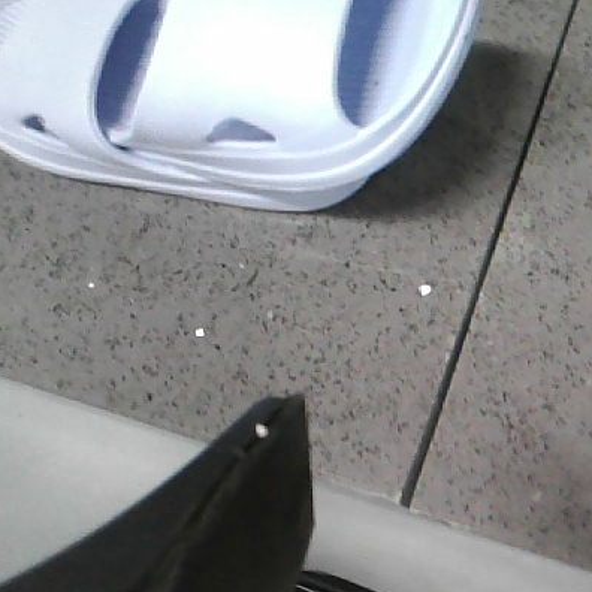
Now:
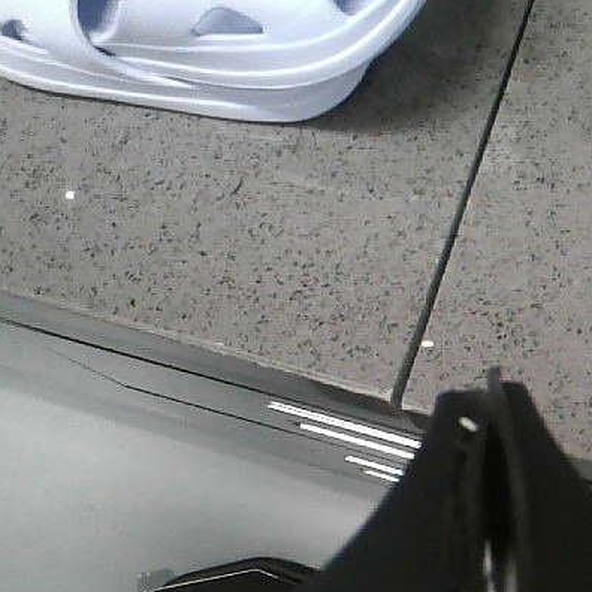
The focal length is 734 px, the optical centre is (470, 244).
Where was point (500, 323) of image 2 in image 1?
[510, 425]
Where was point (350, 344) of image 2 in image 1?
[360, 445]
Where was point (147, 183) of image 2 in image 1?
[165, 273]
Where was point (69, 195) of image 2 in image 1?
[91, 285]
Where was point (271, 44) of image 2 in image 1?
[283, 152]
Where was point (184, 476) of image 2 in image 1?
hidden
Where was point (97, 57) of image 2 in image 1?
[117, 154]
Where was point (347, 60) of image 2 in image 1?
[357, 170]
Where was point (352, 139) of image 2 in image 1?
[365, 227]
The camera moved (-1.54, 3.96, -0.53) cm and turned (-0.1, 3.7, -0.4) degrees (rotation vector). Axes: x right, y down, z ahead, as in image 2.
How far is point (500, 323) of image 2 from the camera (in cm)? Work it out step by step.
In image 1: (510, 425)
Lens distortion: small
Corrected for the turn = (510, 425) rotated by (0.1, -3.7, 0.4) degrees = (461, 424)
Parallax in y = 424 − 323 = 101 px
Pixels from centre = 424 − 244 = 180 px
Depth = (focal length × move down − pixels from centre × move ahead) ÷ parallax = (734 × 3.96 − 180 × (-0.53)) ÷ 101 = (2906.64 − (-95.4)) ÷ 101 = 3002.04 ÷ 101 = 29.7 cm
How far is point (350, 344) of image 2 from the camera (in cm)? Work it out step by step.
In image 1: (360, 445)
Lens distortion: small
Corrected for the turn = (360, 445) rotated by (0.1, -3.7, 0.4) degrees = (310, 445)
Parallax in y = 445 − 344 = 101 px
Pixels from centre = 445 − 244 = 201 px
Depth = (focal length × move down − pixels from centre × move ahead) ÷ parallax = (734 × 3.96 − 201 × (-0.53)) ÷ 101 = (2906.64 − (-106.53)) ÷ 101 = 3013.17 ÷ 101 = 29.8 cm
